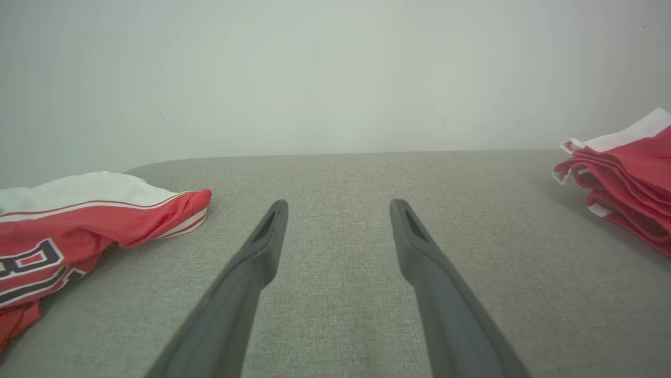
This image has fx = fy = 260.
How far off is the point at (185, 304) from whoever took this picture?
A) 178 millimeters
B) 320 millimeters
A
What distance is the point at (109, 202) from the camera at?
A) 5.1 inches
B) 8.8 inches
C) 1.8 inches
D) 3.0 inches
B
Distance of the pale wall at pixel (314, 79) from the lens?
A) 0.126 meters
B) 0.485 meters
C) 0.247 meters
B
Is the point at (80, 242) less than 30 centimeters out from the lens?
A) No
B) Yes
B
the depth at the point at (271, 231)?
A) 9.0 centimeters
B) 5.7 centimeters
A
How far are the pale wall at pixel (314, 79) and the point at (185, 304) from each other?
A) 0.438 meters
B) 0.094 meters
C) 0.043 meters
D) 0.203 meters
A
